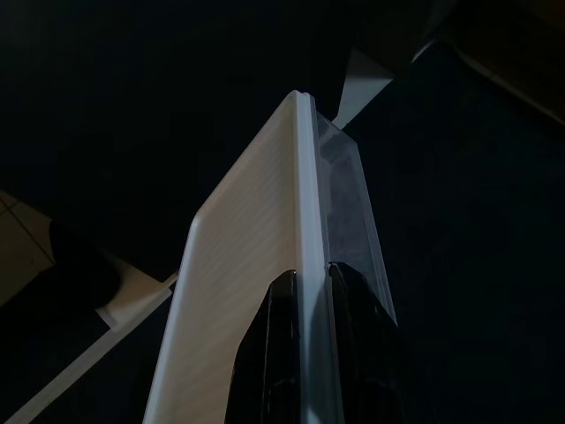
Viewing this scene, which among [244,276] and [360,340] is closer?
[360,340]

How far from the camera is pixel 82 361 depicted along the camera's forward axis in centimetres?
66.3

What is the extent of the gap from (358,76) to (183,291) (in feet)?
2.539

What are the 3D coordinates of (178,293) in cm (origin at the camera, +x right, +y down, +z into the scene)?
(-8.0, 6.8, 27.9)

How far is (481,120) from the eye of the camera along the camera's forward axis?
33.16 inches

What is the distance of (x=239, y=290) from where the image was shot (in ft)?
0.614

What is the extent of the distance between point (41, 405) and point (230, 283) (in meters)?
0.664

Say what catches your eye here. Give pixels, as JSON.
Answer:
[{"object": "white container", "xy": [257, 291]}]

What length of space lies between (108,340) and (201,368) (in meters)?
0.583

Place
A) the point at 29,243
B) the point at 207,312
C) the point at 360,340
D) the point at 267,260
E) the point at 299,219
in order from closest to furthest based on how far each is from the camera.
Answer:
the point at 360,340
the point at 299,219
the point at 267,260
the point at 207,312
the point at 29,243

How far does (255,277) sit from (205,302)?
69 mm

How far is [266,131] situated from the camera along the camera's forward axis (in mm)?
236

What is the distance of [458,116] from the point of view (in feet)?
2.784

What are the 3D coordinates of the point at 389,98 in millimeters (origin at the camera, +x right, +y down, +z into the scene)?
(264, -264, 868)

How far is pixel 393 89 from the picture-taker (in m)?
0.876

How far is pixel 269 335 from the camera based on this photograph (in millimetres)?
79

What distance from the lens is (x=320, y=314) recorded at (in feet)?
0.314

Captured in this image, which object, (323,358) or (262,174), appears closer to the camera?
(323,358)
